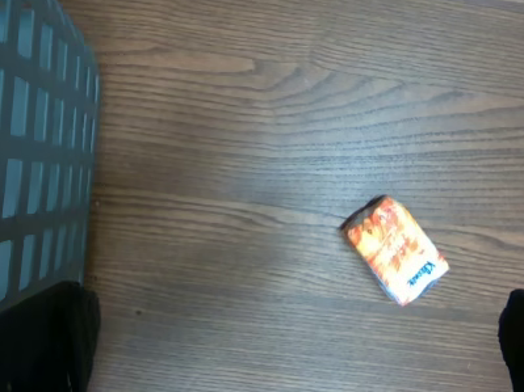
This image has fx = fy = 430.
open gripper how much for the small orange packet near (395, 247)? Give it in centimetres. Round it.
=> Looks like 5 centimetres.
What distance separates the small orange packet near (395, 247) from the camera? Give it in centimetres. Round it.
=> About 34 centimetres from the camera.
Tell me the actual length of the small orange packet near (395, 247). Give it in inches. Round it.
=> around 3 inches
